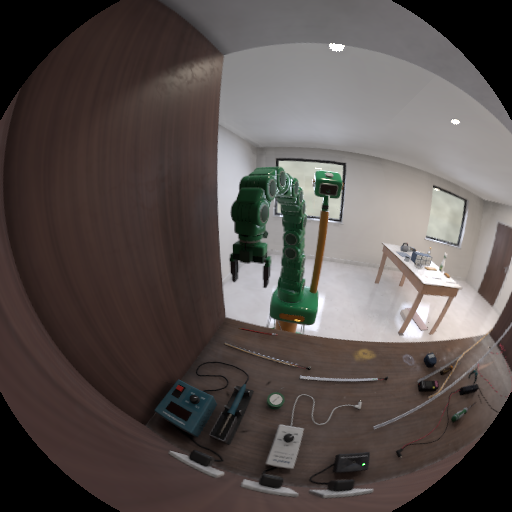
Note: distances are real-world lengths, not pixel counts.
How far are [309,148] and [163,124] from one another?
365.6 cm

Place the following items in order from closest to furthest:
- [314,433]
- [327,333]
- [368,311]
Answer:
[314,433]
[327,333]
[368,311]

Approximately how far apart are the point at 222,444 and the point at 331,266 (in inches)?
146.77

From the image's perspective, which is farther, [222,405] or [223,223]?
[223,223]

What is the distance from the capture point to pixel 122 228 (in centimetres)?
26.0

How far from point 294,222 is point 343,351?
0.622 meters

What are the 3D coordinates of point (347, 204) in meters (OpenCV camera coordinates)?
(1.940, -1.092, 3.240)

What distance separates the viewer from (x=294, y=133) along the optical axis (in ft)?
7.472

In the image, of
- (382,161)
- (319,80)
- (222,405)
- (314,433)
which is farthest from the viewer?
(382,161)

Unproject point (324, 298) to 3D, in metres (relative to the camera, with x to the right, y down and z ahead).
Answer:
(1.050, 0.652, 2.481)

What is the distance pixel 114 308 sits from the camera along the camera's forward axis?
0.251m

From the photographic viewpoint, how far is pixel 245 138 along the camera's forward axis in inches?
105.54

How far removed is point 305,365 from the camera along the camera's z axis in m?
0.533

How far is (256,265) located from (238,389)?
3166 mm

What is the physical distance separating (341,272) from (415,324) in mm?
1854

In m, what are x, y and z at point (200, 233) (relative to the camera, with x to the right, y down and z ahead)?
(-0.172, -0.070, 0.520)

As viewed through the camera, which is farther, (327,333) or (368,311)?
(368,311)

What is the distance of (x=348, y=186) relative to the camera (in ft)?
10.164

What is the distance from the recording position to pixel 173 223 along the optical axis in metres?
0.399

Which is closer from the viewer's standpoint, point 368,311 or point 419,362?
point 419,362

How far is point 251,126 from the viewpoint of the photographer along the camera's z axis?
6.760ft

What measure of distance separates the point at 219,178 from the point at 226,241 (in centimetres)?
100.1

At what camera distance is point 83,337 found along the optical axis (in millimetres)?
175
